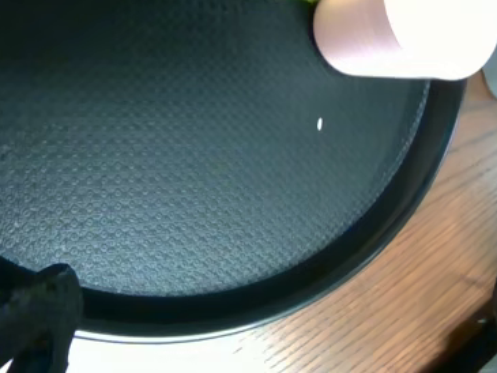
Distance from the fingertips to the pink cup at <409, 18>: 0.143m.
